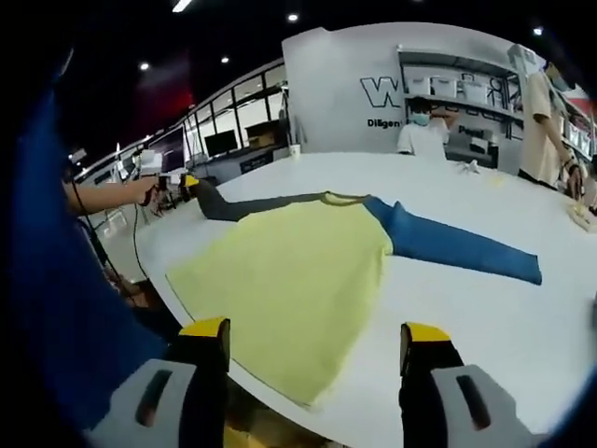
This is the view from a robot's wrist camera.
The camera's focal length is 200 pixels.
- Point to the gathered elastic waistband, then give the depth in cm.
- not in view
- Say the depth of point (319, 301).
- 23.9 centimetres
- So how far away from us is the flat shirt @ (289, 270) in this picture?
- 29.7 centimetres
